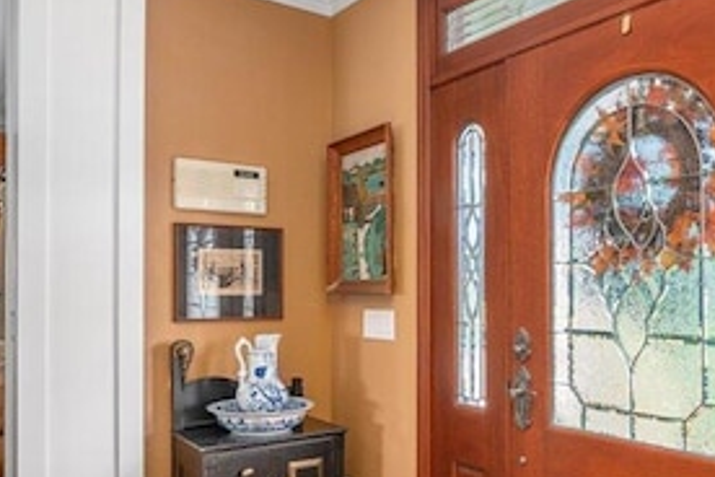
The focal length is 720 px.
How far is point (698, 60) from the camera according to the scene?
5.92ft

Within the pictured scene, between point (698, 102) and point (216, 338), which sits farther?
point (216, 338)

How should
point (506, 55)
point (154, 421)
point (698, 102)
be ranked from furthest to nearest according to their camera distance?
point (154, 421)
point (506, 55)
point (698, 102)

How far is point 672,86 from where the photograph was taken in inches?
74.3

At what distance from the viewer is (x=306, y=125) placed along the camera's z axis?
339 centimetres

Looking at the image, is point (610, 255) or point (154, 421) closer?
point (610, 255)

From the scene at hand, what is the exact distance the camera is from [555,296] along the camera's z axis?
7.23 ft

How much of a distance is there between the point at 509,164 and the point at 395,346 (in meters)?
0.94

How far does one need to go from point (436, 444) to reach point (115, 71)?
1815 mm

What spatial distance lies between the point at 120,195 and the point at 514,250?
1.44m

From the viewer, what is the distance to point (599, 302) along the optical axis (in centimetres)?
205

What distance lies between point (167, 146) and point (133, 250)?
0.52 meters

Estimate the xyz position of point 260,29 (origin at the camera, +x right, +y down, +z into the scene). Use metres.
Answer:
(-0.41, -0.92, 3.31)

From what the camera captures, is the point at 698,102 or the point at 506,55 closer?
the point at 698,102

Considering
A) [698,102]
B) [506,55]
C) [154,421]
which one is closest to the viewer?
[698,102]

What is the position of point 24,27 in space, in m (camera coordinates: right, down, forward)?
(-1.10, -0.70, 2.58)

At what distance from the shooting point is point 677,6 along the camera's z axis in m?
1.87

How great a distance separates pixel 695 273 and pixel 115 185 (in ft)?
6.58

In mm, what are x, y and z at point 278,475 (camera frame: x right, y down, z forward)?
(-287, 900, 2705)

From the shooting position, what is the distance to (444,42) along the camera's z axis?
278cm

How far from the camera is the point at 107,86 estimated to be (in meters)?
2.73

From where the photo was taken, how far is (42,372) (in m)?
2.56

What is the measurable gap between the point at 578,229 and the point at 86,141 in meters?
1.74
